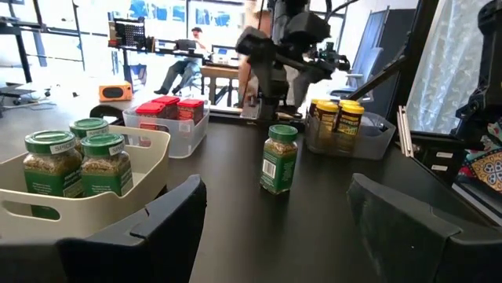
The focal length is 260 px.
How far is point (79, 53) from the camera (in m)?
3.385
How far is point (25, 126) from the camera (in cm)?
57.5
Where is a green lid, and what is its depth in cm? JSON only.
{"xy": [45, 141], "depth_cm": 28.2}
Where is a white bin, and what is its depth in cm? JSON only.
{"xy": [88, 213], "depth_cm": 26.3}
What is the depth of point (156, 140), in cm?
42.0
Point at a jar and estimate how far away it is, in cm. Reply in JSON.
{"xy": [281, 148], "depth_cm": 40.0}
